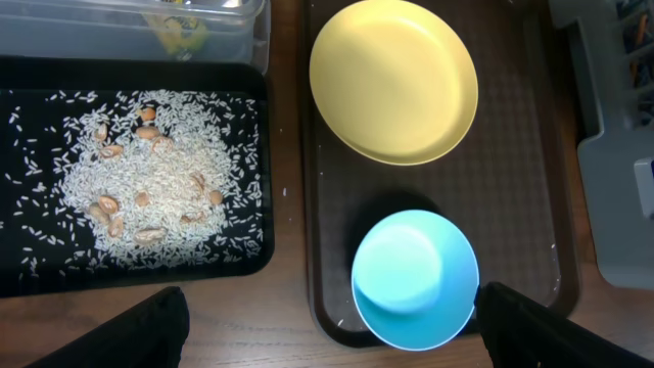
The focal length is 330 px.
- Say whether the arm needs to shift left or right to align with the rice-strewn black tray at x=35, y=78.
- Left
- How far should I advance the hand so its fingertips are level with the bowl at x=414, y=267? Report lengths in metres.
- 0.19 m
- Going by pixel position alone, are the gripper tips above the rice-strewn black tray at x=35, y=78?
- No
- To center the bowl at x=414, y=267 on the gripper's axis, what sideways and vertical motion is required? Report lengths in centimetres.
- 8 cm right, then 15 cm down
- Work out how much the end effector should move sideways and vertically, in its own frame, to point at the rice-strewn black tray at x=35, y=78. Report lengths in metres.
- 0.25 m left, then 0.03 m up
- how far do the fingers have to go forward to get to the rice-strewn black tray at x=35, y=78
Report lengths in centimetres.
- 22 cm
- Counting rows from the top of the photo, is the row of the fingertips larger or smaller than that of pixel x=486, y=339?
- Smaller
